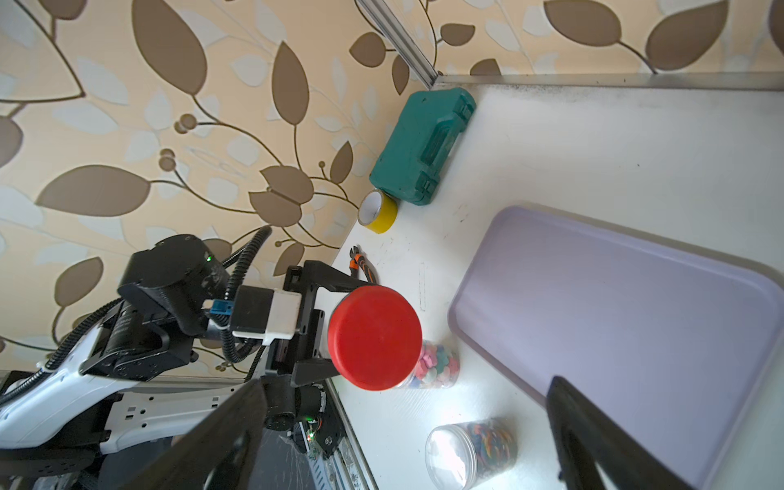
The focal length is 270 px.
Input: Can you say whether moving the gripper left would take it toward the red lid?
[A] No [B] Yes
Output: [B] Yes
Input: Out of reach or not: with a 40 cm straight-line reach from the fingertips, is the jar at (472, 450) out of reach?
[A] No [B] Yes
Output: [A] No
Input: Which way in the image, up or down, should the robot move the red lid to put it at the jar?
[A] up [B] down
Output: [B] down
